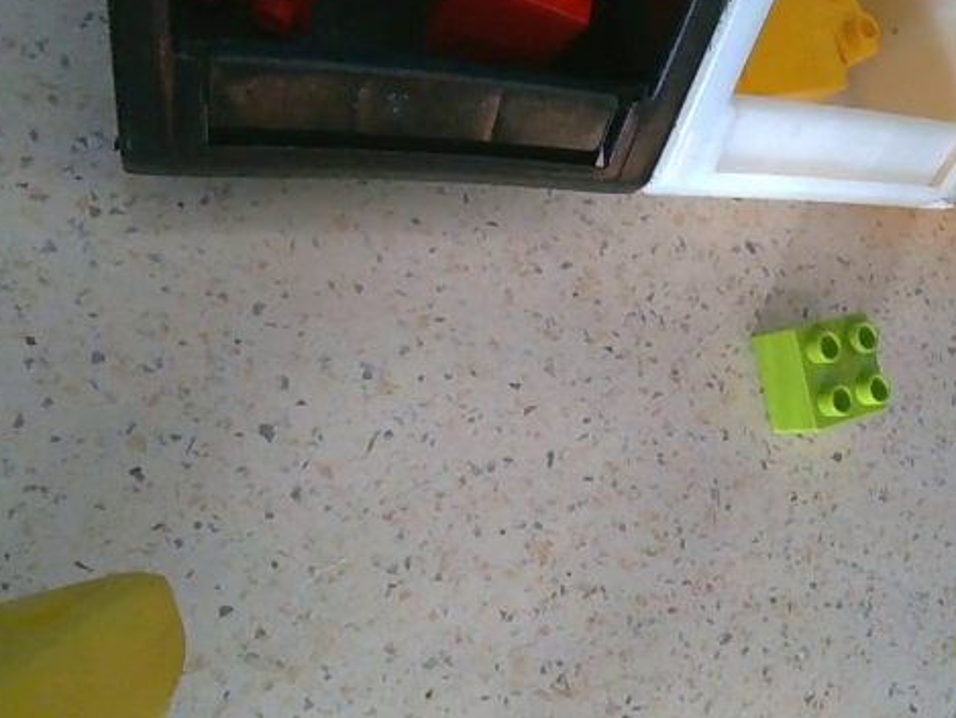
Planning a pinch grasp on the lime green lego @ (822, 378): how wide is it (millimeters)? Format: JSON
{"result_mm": 36}
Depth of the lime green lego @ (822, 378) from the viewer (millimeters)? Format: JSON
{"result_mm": 236}
